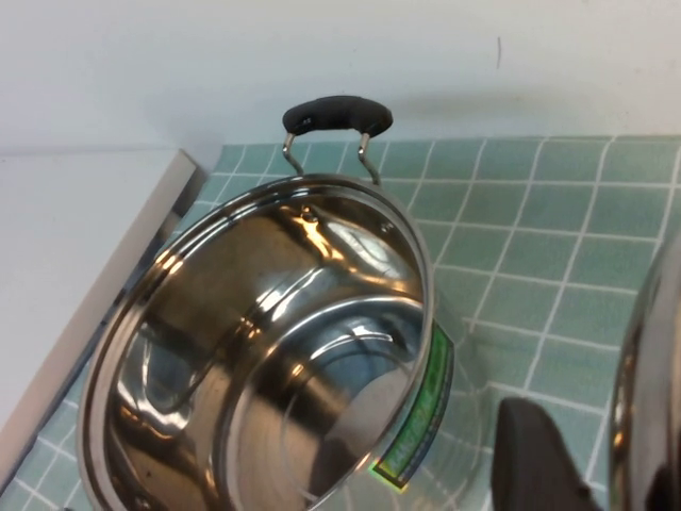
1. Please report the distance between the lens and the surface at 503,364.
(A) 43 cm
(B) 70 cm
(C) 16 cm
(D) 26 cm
A
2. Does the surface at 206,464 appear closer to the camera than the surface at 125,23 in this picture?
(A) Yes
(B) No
A
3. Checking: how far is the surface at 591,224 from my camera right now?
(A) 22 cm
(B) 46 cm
B
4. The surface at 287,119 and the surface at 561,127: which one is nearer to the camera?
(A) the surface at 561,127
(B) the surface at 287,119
B
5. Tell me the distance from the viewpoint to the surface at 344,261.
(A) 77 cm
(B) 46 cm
B
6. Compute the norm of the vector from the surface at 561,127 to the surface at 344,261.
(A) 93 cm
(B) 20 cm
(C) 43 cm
B
